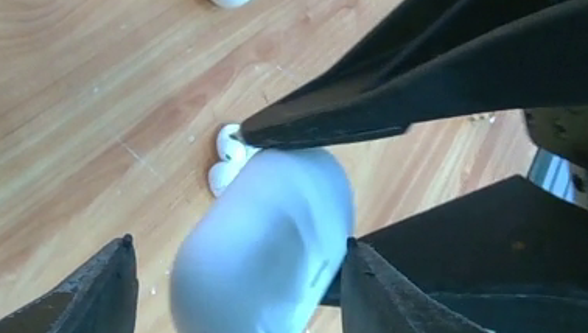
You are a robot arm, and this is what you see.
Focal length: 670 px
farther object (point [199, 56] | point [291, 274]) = point [199, 56]
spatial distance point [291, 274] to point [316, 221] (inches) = 0.6
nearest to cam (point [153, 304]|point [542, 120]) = point [542, 120]
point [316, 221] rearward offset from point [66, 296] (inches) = 2.4
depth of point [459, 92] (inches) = 5.6
